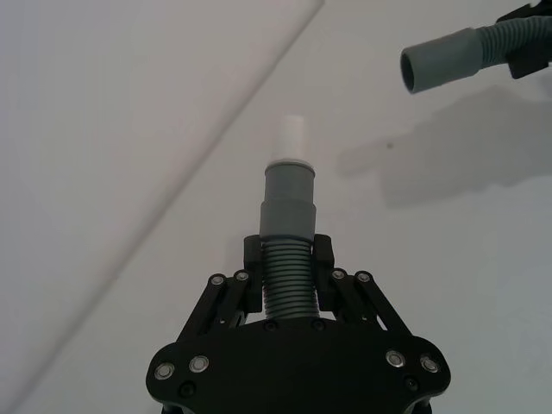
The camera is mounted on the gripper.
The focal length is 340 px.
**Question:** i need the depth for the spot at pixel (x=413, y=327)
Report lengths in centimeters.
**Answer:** approx. 20.5 cm

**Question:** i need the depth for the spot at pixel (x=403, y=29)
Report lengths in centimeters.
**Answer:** approx. 36.0 cm

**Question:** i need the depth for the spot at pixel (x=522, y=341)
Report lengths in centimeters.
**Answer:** approx. 18.8 cm

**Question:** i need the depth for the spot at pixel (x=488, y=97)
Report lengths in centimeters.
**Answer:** approx. 28.6 cm

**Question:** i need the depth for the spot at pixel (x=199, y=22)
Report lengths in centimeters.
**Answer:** approx. 30.1 cm

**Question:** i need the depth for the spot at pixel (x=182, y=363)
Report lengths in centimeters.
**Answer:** approx. 9.4 cm

